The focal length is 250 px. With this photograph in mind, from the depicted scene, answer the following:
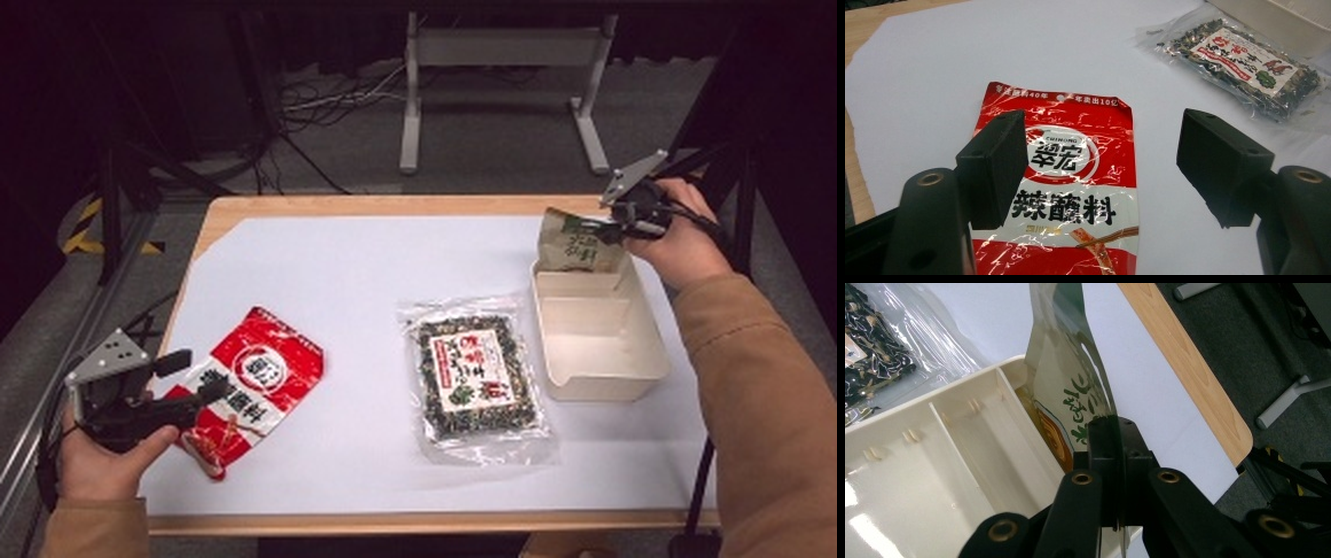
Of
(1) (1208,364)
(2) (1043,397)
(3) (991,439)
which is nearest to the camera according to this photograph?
(2) (1043,397)

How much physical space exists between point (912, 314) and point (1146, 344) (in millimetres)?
234

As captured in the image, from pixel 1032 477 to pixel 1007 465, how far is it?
24 millimetres

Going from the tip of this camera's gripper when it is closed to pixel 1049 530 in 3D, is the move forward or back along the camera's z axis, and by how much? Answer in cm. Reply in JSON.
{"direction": "back", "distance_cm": 6.0}

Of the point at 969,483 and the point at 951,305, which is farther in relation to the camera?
the point at 951,305

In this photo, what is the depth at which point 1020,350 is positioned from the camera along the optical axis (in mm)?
244

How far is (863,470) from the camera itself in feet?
0.59

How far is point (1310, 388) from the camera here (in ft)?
4.35

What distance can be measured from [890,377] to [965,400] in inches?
2.31

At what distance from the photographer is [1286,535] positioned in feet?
0.17

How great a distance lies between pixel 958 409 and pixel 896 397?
0.148 ft

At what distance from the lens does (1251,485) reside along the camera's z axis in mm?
1238

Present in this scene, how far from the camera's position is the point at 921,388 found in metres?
0.20

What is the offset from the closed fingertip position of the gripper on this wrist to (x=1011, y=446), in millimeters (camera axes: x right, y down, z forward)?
(-76, 16, 108)

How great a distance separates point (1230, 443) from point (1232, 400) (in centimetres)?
110.8

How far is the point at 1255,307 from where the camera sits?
1480 mm

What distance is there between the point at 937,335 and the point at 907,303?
0.114ft

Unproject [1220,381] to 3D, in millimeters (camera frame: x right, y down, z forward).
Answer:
(683, -204, 1278)

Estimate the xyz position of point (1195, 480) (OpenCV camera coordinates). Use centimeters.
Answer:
(12.2, 6.8, 28.2)

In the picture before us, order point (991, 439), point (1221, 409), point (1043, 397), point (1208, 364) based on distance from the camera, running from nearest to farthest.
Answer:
point (1043, 397) → point (991, 439) → point (1221, 409) → point (1208, 364)

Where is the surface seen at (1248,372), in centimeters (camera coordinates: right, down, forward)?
(88.5, -26.1, 135.7)

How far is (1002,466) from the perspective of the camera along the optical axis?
214 millimetres

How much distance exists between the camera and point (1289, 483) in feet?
4.28

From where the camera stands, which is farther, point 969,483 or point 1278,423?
point 1278,423

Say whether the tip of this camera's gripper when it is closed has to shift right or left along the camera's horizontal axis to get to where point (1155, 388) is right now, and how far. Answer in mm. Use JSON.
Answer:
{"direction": "right", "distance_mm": 69}

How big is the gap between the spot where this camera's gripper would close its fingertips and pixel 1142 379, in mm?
189
